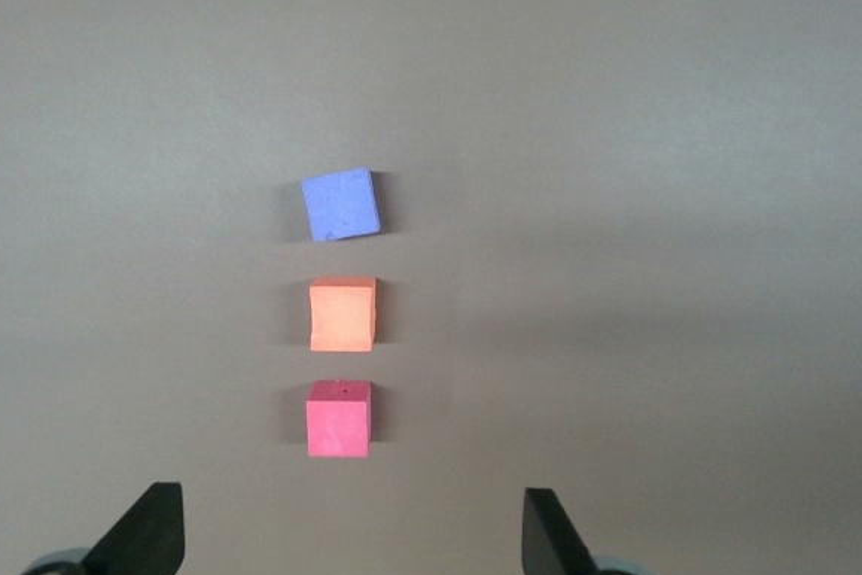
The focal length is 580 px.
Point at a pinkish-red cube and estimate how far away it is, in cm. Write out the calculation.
Pixel: (338, 417)
Endpoints: (338, 380), (338, 458)
Apparent size = 458 − 380 = 78 px
True size ≈ 7.9 cm
Depth = focal length × true size ÷ apparent size = 580 × 7.9 ÷ 78 = 58.7 cm
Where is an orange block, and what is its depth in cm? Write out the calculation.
Pixel: (341, 312)
Endpoints: (310, 315), (377, 315)
Apparent size = 377 − 310 = 67 px
True size ≈ 6.4 cm
Depth = focal length × true size ÷ apparent size = 580 × 6.4 ÷ 67 = 55.4 cm
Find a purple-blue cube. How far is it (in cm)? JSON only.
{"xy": [341, 206], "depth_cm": 53.1}
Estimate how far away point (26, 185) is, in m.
0.588
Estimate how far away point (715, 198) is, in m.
0.580
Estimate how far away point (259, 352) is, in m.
0.618
